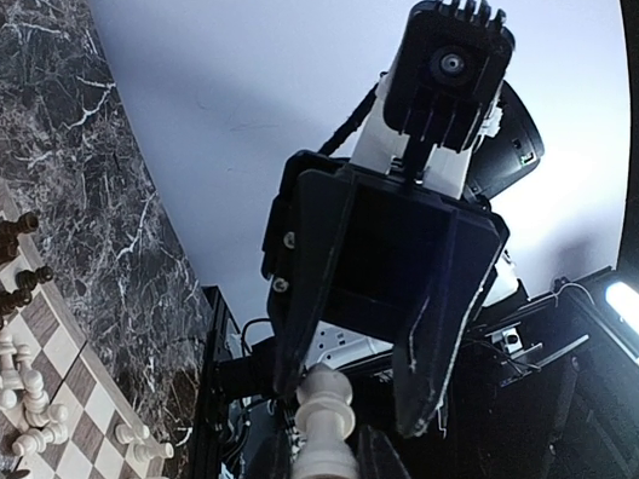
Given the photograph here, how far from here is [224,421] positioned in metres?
0.556

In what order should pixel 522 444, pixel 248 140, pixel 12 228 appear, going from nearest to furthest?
pixel 12 228 → pixel 248 140 → pixel 522 444

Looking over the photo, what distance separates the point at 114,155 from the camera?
480mm

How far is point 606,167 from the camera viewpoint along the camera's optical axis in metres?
0.759

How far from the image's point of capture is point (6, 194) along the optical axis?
23.4 cm

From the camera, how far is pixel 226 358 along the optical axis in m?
0.656

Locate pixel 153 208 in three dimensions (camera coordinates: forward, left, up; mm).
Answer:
(570, 241, 44)

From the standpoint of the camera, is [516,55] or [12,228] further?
[516,55]

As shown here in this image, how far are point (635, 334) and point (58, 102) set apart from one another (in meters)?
0.979

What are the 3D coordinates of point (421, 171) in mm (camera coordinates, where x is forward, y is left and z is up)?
(168, -43, 28)

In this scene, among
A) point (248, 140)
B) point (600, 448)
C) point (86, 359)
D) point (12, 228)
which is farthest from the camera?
point (600, 448)

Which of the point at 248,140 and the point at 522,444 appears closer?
the point at 248,140

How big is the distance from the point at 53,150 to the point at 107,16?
34.3 centimetres

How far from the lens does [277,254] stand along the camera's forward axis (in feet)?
0.621

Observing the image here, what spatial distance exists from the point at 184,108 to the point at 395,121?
0.566 m

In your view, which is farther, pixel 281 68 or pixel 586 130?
pixel 586 130

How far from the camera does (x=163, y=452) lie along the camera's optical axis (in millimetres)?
297

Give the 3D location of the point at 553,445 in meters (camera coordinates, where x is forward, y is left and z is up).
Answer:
(3.737, -2.606, -2.306)

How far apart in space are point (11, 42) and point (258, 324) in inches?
26.25

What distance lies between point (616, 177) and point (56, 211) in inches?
40.35

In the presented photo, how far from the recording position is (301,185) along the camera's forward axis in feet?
0.500

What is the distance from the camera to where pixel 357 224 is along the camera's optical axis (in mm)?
166

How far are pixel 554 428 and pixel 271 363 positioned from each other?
4.349m
